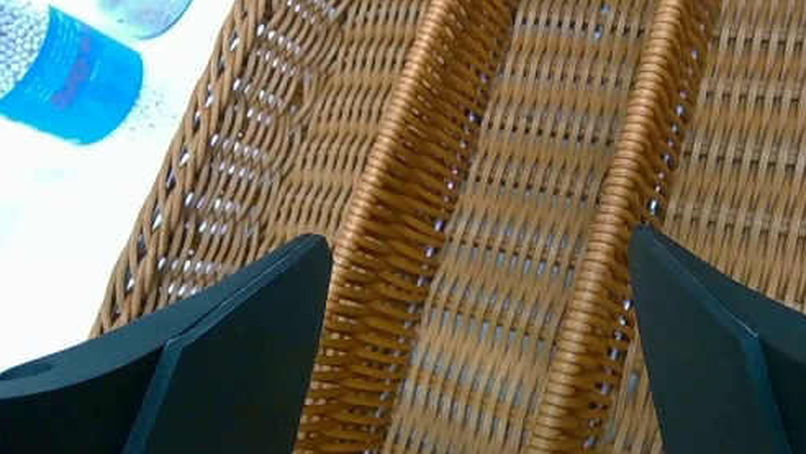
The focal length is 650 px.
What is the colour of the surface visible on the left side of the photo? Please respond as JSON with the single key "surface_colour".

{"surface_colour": "white"}

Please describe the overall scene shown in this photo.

A brown woven wicker basket or tray with raised woven dividers fills most of the view, resting on a bright white surface. Two dark gripper fingers extend into the frame from the lower left and lower right. A blue object with a pale, dotted section and part of a translucent item are visible at the upper left.

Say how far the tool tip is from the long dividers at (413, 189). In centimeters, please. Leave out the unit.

9.6

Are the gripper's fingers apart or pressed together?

Apart

